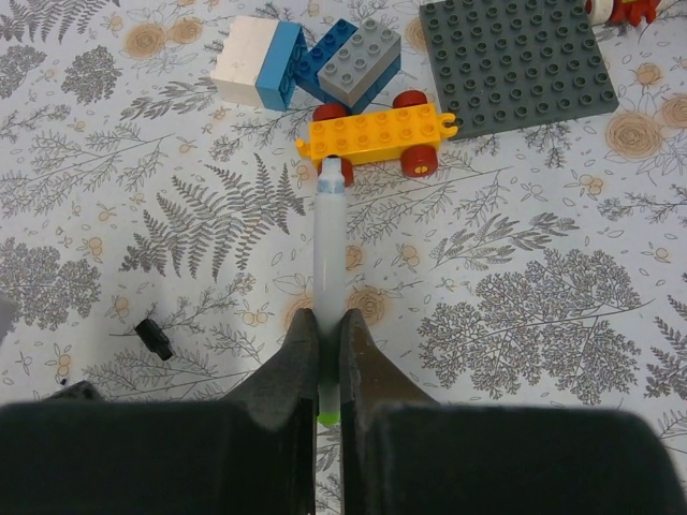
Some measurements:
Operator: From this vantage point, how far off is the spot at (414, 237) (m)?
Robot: I'd say 0.350 meters.
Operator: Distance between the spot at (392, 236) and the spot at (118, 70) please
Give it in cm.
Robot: 30.2 centimeters
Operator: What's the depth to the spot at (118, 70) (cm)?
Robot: Roughly 42.6 centimeters from the viewpoint.
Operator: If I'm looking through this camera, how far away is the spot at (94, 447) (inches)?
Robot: About 1.3 inches from the camera.
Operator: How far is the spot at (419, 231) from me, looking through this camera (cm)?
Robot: 35.1 centimeters from the camera.
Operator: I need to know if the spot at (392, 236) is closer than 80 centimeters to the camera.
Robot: Yes.
